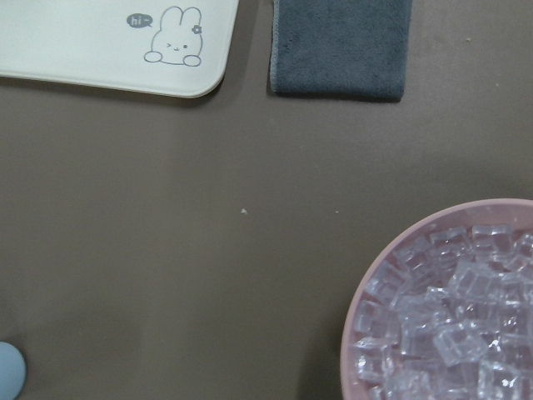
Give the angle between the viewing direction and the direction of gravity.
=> About 11°
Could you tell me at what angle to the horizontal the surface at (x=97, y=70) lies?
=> About 2°
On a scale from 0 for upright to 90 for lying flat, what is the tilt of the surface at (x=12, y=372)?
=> About 8°
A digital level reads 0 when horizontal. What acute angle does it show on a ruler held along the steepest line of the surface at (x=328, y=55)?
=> About 7°
